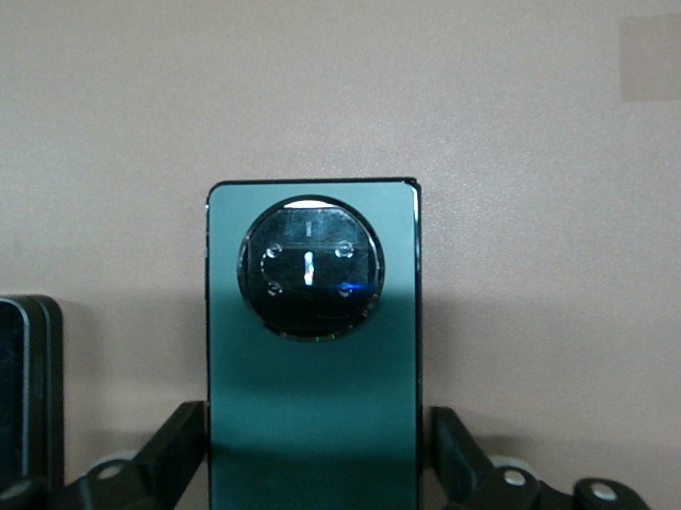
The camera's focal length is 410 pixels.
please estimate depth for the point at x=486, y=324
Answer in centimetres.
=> Roughly 13.9 cm from the viewpoint.
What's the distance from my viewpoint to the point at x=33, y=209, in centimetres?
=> Maybe 14.6 cm.
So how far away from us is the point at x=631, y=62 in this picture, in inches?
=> Roughly 5.4 in from the viewpoint.
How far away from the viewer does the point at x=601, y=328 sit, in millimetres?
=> It's about 138 mm away.
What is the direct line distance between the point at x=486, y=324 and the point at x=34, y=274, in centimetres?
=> It's about 16.0 cm.
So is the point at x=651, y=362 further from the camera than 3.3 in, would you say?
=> yes
